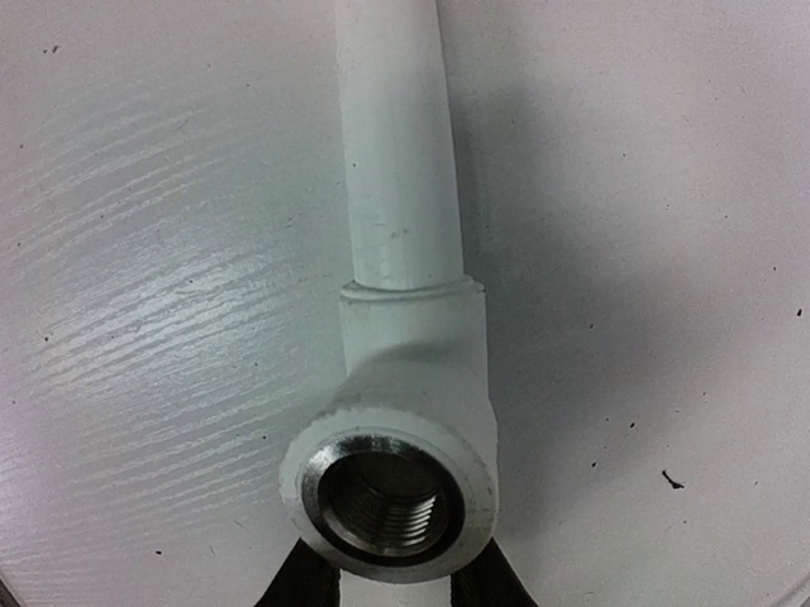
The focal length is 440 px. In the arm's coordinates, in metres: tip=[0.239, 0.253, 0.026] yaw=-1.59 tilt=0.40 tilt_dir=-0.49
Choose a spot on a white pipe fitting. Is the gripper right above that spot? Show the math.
White pipe fitting: at (389, 479)
Where the gripper would land: (405, 522)
Gap right in the image ≈ -0.006 m
Gap up in the image ≈ 0.020 m
Image right, in the arm's axes = (cos(yaw), sin(yaw)) = (cos(-1.59), sin(-1.59)) = (-0.019, -1.000)
Image up, in the arm's axes = (-sin(yaw), cos(yaw)) = (1.000, -0.019)
Move = gap right × image right + gap up × image up = -0.006 × (-0.019, -1.000) + 0.020 × (1.000, -0.019) = (0.020, 0.006) m
Target = tip + move = (0.239, 0.253) + (0.020, 0.006) = (0.259, 0.259) m
Length of the move = √(0.020² + 0.006²) = 0.021 m
Lined up (within 0.02 m)? 0.021 ≥ 0.02, so no
